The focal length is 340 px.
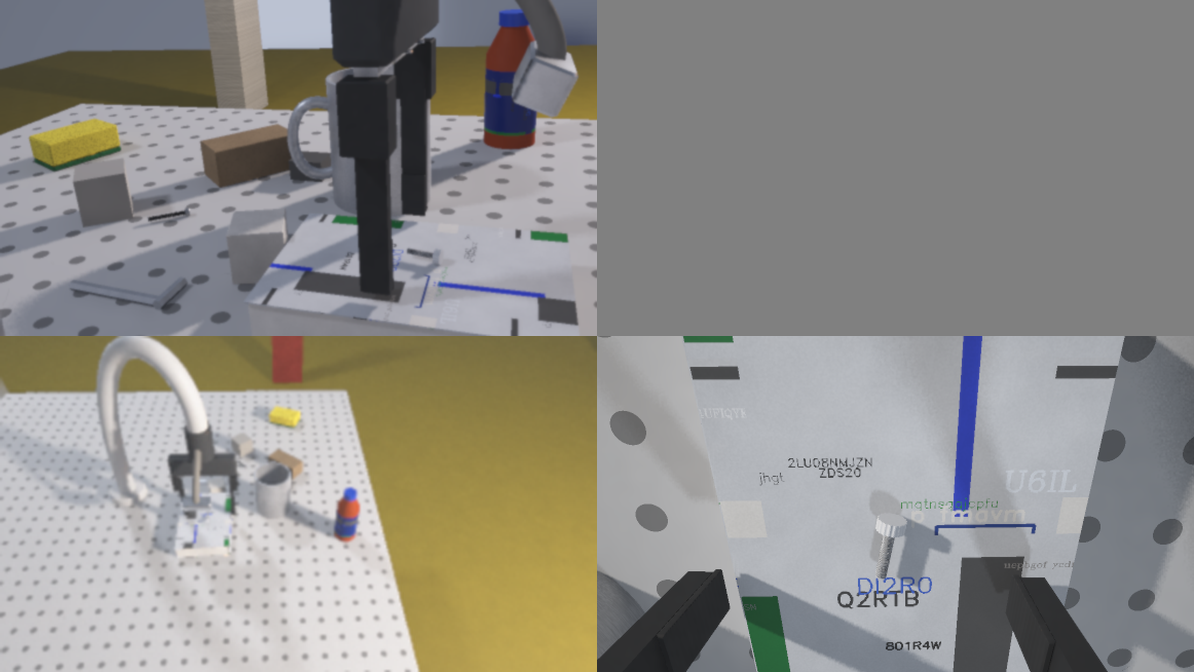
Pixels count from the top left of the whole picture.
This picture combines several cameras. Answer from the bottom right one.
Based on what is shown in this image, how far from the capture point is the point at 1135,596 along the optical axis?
0.16 meters

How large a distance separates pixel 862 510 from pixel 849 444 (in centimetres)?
2.2

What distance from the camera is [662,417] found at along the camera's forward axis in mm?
129

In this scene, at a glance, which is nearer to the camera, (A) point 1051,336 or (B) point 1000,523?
(A) point 1051,336

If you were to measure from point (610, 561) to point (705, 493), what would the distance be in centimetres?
5.9

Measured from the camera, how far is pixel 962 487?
109 millimetres

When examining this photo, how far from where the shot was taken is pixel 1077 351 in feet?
0.31

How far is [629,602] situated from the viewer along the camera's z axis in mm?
158

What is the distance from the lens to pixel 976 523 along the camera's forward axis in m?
0.11

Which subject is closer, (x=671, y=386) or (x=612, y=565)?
(x=671, y=386)

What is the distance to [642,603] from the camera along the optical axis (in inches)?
6.36

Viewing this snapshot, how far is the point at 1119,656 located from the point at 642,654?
0.685ft

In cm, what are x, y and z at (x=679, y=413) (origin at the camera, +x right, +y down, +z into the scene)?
(-8.1, -3.4, 12.9)

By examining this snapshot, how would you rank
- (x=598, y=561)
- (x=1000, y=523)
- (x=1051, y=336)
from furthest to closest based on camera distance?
(x=598, y=561) → (x=1000, y=523) → (x=1051, y=336)

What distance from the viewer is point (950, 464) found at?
10.6cm

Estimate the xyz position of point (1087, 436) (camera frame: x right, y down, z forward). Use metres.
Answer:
(0.059, -0.021, 0.103)

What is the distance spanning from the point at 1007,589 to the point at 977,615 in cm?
1.5
